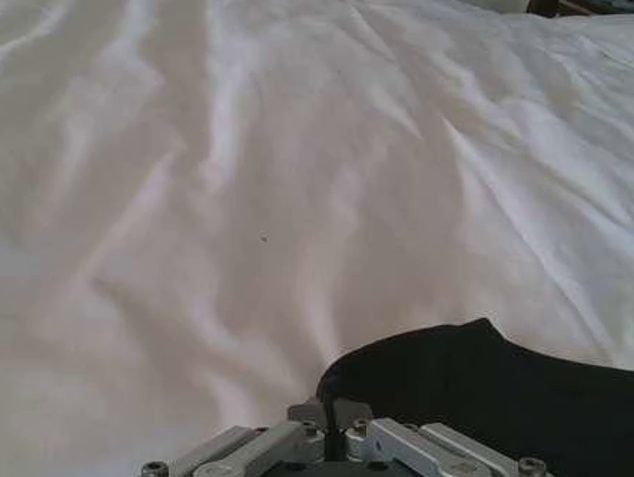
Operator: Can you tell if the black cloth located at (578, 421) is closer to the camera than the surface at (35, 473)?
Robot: No.
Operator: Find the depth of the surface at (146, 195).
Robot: Approx. 32.0 centimetres.
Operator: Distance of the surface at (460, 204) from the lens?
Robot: Approx. 42.1 centimetres.
